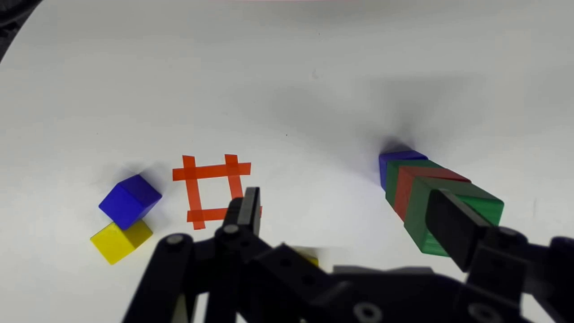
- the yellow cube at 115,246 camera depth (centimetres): 43.1
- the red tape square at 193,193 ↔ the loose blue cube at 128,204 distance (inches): 3.4
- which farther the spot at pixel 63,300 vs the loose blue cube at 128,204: spot at pixel 63,300
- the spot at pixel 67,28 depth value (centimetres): 42.7
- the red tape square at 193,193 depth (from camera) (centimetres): 45.7
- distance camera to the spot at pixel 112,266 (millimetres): 496
